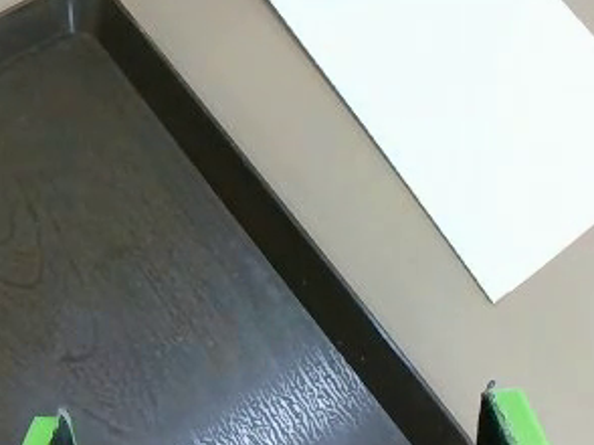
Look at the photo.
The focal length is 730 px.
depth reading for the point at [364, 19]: 50 cm
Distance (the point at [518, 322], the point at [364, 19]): 23 cm
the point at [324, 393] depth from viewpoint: 39 cm
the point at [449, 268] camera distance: 44 cm
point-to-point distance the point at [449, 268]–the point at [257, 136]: 14 cm
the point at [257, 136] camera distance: 45 cm
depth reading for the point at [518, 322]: 44 cm
